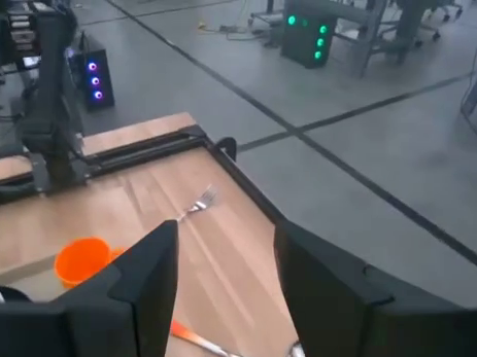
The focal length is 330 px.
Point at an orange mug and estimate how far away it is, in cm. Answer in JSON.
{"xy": [88, 255], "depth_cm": 54.7}
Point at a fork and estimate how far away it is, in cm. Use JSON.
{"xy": [204, 202], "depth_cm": 73.6}
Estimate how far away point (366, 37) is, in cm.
314.7
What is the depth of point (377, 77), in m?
3.28
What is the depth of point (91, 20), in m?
4.93
